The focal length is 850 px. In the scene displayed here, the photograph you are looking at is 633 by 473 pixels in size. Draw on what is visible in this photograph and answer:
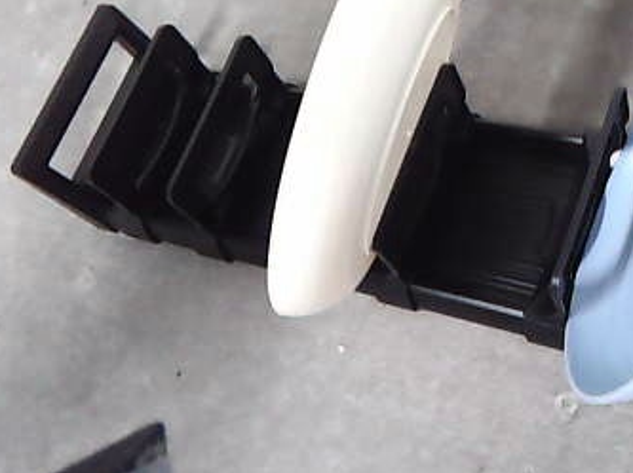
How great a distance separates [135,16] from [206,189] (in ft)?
0.716

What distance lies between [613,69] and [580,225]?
0.444ft

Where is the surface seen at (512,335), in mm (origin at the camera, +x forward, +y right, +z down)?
(436, 101, 51)

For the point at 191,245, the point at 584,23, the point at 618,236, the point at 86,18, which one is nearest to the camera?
the point at 618,236

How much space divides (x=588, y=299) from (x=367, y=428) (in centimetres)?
13.4

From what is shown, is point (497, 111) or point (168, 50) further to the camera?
point (168, 50)

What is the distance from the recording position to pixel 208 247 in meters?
0.525

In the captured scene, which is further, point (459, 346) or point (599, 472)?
point (459, 346)

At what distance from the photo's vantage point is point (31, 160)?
52.3 centimetres

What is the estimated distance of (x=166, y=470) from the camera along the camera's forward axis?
0.129m

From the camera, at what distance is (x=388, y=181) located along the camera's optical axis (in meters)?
0.370

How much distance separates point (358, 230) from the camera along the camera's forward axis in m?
0.354

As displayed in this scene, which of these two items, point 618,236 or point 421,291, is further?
point 421,291

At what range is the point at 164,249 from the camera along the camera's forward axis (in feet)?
1.829

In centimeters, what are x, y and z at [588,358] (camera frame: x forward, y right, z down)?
(36.4, 11.9, 5.4)

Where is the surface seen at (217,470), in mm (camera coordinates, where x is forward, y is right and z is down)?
(475, -53, 128)

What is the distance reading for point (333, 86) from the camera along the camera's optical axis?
0.306 m

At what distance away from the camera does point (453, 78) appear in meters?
0.434

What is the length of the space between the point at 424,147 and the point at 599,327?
4.92 inches

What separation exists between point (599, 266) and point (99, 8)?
33.7cm

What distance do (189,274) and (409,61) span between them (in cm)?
25.9

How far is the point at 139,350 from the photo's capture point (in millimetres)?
533

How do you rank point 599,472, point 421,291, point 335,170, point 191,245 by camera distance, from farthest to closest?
point 191,245 > point 421,291 > point 599,472 > point 335,170
